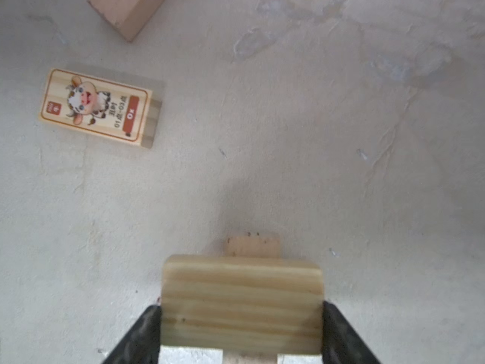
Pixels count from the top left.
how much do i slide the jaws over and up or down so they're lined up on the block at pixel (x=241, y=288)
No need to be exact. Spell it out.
Right by zero centimetres, up by one centimetre
